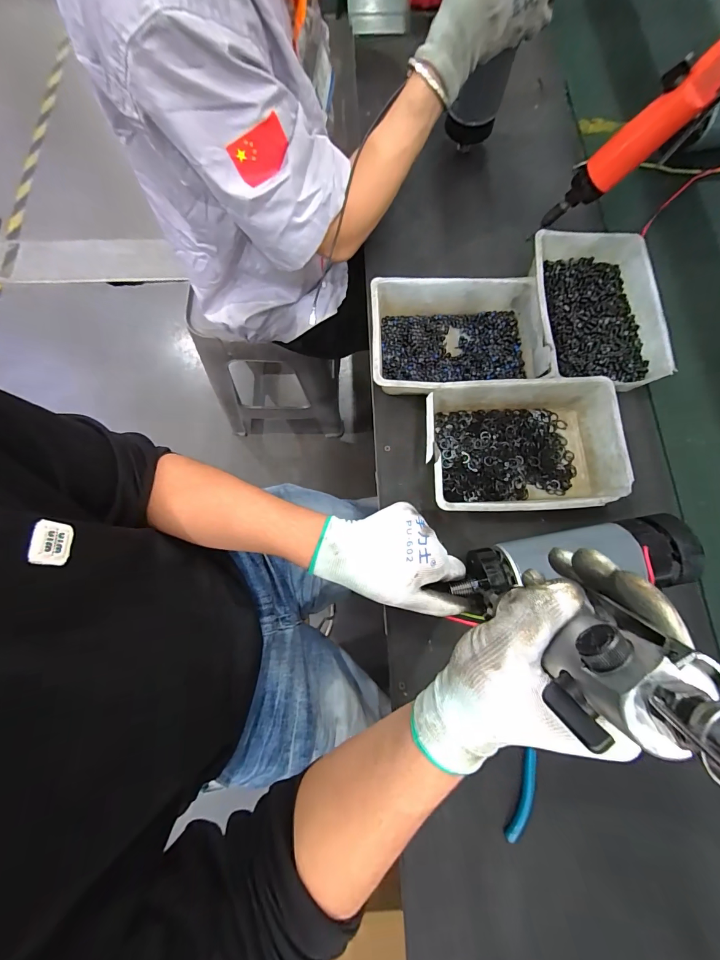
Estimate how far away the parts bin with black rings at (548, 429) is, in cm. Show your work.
Edge pixels: (425, 455), (627, 443)
True span: about 22.3 cm
Span in the image = sqrt((627 - 425)^2 + (455 - 443)^2) = 202 px
Focal length: about 360 px
Depth = focal length * true span / span in the image = 360 * 22.3 / 202 = 39.7 cm
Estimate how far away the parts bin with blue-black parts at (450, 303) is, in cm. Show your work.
Edge pixels: (371, 352), (552, 349)
True span: about 21.8 cm
Span in the image = sqrt((552 - 371)^2 + (352 - 349)^2) = 181 px
Depth = focal length * true span / span in the image = 360 * 21.8 / 181 = 43.4 cm
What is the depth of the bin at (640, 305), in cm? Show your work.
Edge pixels: (618, 233), (618, 391)
True span: about 19.7 cm
Span in the image = 391 - 233 = 158 px
Depth = focal length * true span / span in the image = 360 * 19.7 / 158 = 44.9 cm
